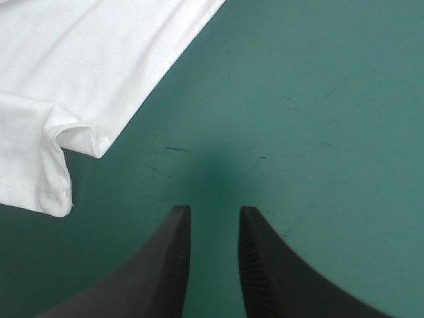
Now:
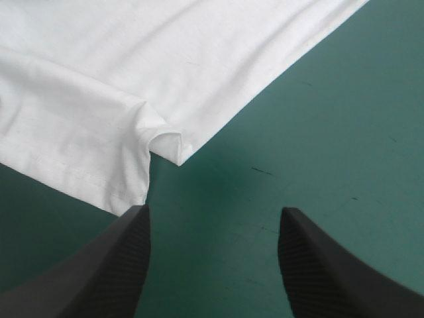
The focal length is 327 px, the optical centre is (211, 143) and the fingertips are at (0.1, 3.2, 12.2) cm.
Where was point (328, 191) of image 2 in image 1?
[239, 155]
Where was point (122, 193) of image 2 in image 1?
[47, 192]
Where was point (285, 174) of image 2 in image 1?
[198, 148]
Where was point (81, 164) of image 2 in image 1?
[9, 173]
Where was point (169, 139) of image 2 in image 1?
[81, 134]
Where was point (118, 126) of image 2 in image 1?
[35, 132]
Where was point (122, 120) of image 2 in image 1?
[38, 126]
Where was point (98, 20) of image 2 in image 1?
[6, 42]
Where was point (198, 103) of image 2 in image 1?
[107, 98]
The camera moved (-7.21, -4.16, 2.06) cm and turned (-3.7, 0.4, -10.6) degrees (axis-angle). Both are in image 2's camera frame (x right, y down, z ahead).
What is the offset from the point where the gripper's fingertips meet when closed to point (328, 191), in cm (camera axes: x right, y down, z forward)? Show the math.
In image 1: (239, 155)
Lens distortion: small
Corrected for the turn = (239, 155) rotated by (3.7, -0.4, 10.6) degrees = (236, 139)
Disparity in x = 236 − 328 = -92 px
Pixels from centre = 236 − 211 = 25 px
Depth = (focal length × move right − pixels from centre × move ahead) / disparity = (327 × (-7.21) − 25 × 2.06) / (-92) = (-2357.67 − 51.5) / (-92) = -2409.17 / (-92) = 26.2 cm
Right of the camera = (x − centre x) × depth / focal length = (328 − 211) × 26.2 / 327 = 9.4 cm
Down from the camera = (y − centre y) × depth / focal length = (191 − 143) × 26.2 / 327 = 3.8 cm
Offset = (right, down, depth) − fingertips = (9.4, 3.8, 26.2) − (0.1, 3.2, 12.2) = (9.3, 0.6, 14.0) cm
Would closing now pinch that exact spot? no
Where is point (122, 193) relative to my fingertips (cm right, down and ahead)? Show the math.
In image 1: (47, 192)
Lens distortion: small
Corrected for the turn = (47, 192) rotated by (3.7, -0.4, 10.6) degrees = (41, 140)
Disparity in x = 41 − 122 = -81 px
Pixels from centre = 41 − 211 = -170 px
Depth = (focal length × move right − pixels from centre × move ahead) / disparity = (327 × (-7.21) − (-170) × 2.06) / (-81) = (-2357.67 − (-350.2)) / (-81) = -2007.47 / (-81) = 24.8 cm
Right of the camera = (x − centre x) × depth / focal length = (122 − 211) × 24.8 / 327 = -6.7 cm
Down from the camera = (y − centre y) × depth / focal length = (193 − 143) × 24.8 / 327 = 3.8 cm
Offset = (right, down, depth) − fingertips = (-6.7, 3.8, 24.8) − (0.1, 3.2, 12.2) = (-6.8, 0.6, 12.6) cm
Would closing now pinch that exact spot? no
